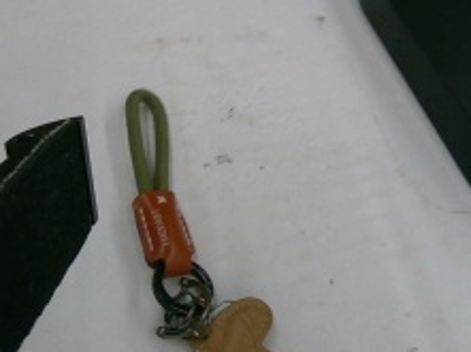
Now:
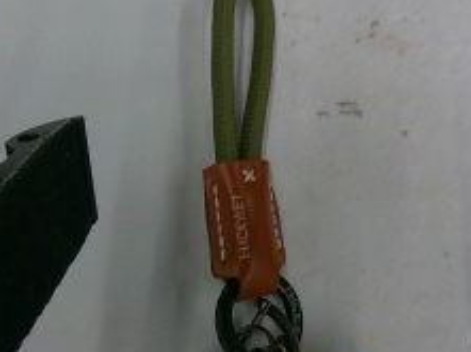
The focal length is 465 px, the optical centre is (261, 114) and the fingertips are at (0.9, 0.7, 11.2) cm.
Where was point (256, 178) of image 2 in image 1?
[167, 201]
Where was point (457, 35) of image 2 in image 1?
[284, 108]
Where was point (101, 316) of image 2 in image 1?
[72, 315]
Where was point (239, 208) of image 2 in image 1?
[158, 217]
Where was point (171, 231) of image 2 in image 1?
[116, 252]
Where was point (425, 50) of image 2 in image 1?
[266, 119]
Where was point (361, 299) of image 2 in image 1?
[252, 269]
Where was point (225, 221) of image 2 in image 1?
[150, 228]
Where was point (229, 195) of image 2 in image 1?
[150, 211]
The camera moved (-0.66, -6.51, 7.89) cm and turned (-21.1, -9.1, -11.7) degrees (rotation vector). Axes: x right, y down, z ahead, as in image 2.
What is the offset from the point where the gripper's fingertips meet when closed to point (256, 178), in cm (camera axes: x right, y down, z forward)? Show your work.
In image 1: (167, 201)
Lens distortion: small
With the camera's turn undone = (167, 201) rotated by (21.1, 9.1, 11.7) degrees = (244, 15)
Disparity in y = 15 - 178 = -163 px
Pixels from centre = 15 - 114 = -99 px
Depth = (focal length * move down - pixels from centre * move ahead) / disparity = (465 * (-6.51) - (-99) * 7.89) / (-163) = (-3027.15 - (-781.11)) / (-163) = -2246.04 / (-163) = 13.8 cm
Right of the camera = (x - centre x) * depth / focal length = (256 - 261) * 13.8 / 465 = -0.1 cm
Down from the camera = (y - centre y) * depth / focal length = (178 - 114) * 13.8 / 465 = 1.9 cm
Offset = (right, down, depth) - fingertips = (-0.1, 1.9, 13.8) - (0.9, 0.7, 11.2) = (-1.0, 1.2, 2.6) cm
If I closed now, would that point be between the fingertips? no
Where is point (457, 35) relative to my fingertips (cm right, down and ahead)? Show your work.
In image 1: (284, 108)
Lens distortion: small
With the camera's turn undone = (284, 108) rotated by (21.1, 9.1, 11.7) degrees = (384, -60)
Disparity in y = -60 - 35 = -95 px
Pixels from centre = -60 - 114 = -174 px
Depth = (focal length * move down - pixels from centre * move ahead) / disparity = (465 * (-6.51) - (-174) * 7.89) / (-95) = (-3027.15 - (-1372.86)) / (-95) = -1654.29 / (-95) = 17.4 cm
Right of the camera = (x - centre x) * depth / focal length = (457 - 261) * 17.4 / 465 = 7.3 cm
Down from the camera = (y - centre y) * depth / focal length = (35 - 114) * 17.4 / 465 = -3.0 cm
Offset = (right, down, depth) - fingertips = (7.3, -3.0, 17.4) - (0.9, 0.7, 11.2) = (6.4, -3.7, 6.2) cm
If I closed now, would that point be between the fingertips? no
